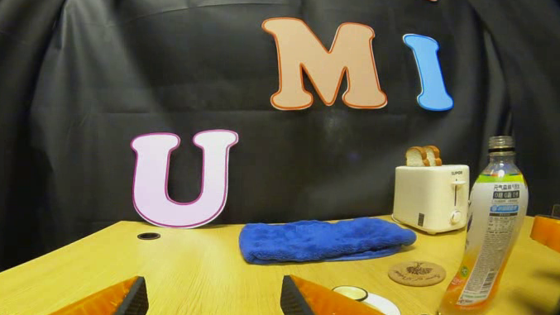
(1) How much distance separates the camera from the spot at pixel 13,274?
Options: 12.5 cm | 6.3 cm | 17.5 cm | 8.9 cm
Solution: 17.5 cm
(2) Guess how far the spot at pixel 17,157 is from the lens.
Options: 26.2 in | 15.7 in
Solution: 15.7 in
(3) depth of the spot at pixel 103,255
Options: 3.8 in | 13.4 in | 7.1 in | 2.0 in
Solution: 13.4 in
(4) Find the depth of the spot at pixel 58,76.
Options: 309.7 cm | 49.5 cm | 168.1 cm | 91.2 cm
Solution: 49.5 cm
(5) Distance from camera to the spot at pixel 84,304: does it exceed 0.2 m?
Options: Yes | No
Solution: No
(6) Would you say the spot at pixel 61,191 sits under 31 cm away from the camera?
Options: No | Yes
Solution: No
